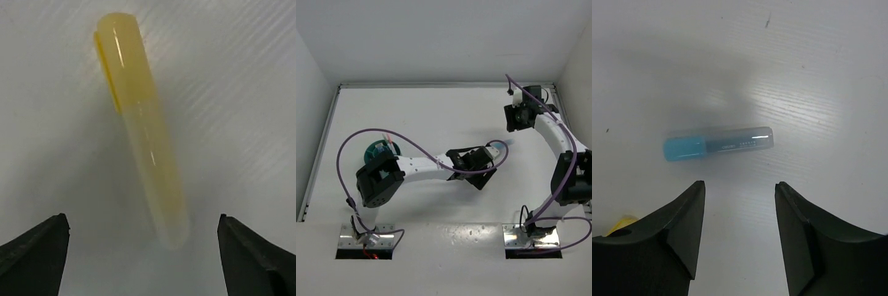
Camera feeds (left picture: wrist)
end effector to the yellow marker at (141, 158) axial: 4.6 centimeters
